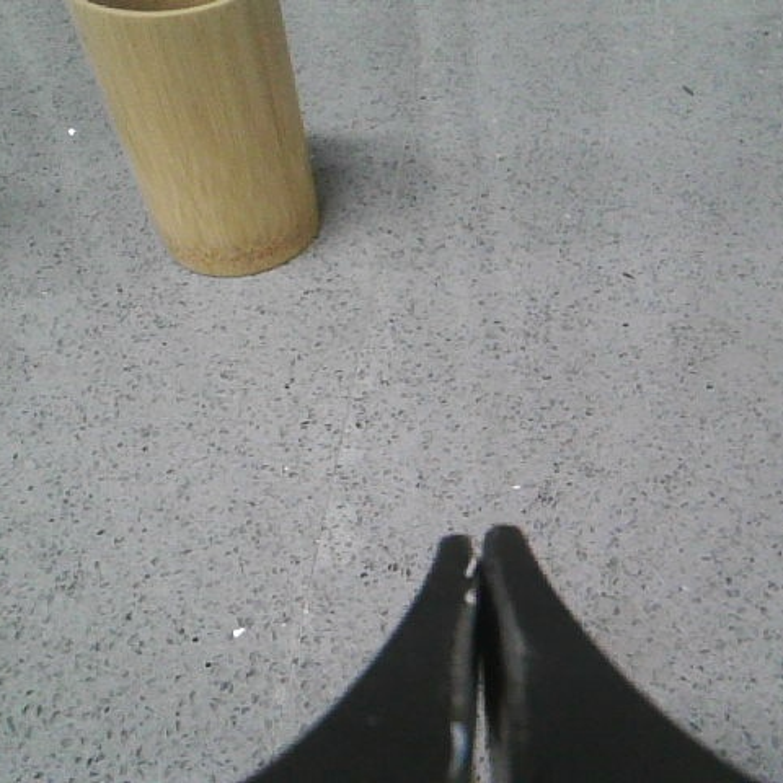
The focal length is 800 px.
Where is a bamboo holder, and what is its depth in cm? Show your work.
Location: (196, 82)
Edge pixels: (123, 144), (299, 109)
Size in the image = √((299 − 123)² + (144 − 109)²) = 179 px
Actual size ≈ 7.4 cm
Depth = focal length × actual size / size in the image = 800 × 7.4 / 179 = 33.1 cm
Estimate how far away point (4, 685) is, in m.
0.258
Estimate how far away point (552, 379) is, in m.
0.342
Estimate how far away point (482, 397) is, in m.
0.335
